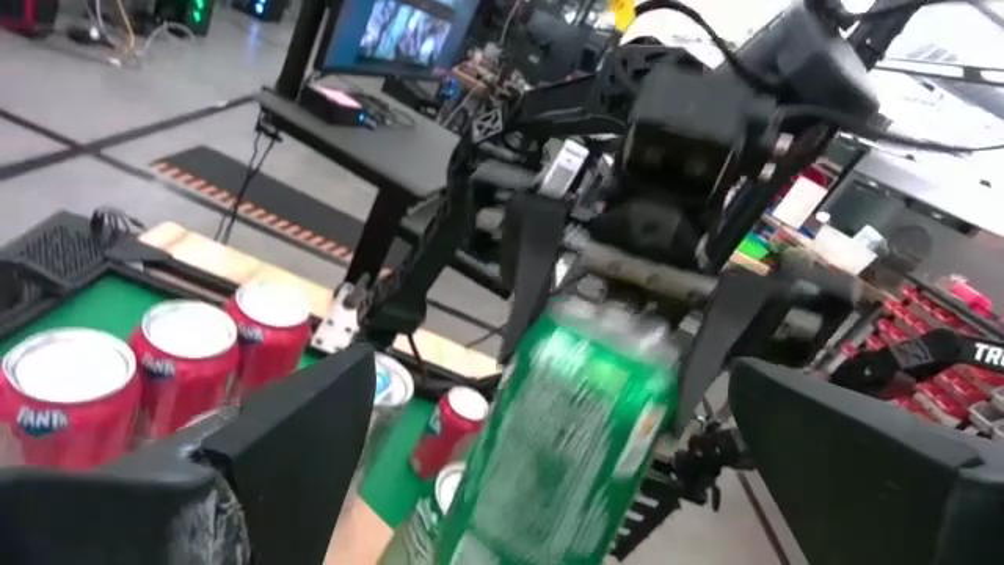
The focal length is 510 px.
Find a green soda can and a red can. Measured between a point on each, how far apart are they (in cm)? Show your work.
Green soda can: pixel (559, 455), depth ≈ 17.9 cm
Red can: pixel (461, 407), depth ≈ 62.3 cm
Offset in the image plane ≈ 11.4 cm
Depth offset = 62.3 − 17.9 = 44.4 cm
Straight-line distance = √(offset in the image plane² + depth offset²) = √(11.4² + 44.4²) = 45.8 cm
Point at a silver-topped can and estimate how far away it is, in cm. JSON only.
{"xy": [413, 542], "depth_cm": 30.3}
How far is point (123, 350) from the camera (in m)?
0.29
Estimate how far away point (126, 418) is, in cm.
28.5
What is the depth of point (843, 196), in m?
4.22
